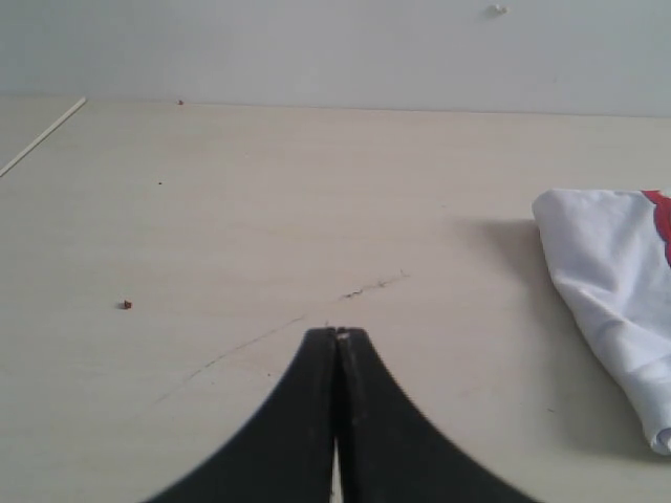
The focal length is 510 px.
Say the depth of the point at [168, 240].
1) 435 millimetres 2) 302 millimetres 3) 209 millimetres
1
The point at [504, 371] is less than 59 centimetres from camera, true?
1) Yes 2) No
1
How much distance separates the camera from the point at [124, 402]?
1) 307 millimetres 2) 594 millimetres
1
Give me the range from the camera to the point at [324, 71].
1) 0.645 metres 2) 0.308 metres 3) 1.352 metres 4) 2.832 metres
1
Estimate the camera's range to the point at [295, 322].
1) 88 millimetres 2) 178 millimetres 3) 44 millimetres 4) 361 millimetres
4
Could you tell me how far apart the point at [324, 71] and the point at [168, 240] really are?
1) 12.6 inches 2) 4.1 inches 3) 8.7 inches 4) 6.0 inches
1
